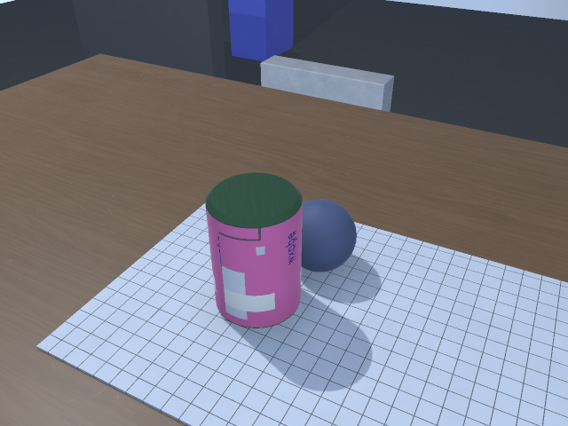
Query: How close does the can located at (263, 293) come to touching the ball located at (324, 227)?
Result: ~0.4 centimetres
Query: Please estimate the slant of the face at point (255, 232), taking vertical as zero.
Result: ~0°
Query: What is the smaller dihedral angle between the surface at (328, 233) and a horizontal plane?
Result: ~51°
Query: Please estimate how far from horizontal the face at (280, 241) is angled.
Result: ~90°
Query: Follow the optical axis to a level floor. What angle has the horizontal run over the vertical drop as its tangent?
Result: ~56°
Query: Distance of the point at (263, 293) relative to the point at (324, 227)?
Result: ~8.3 centimetres
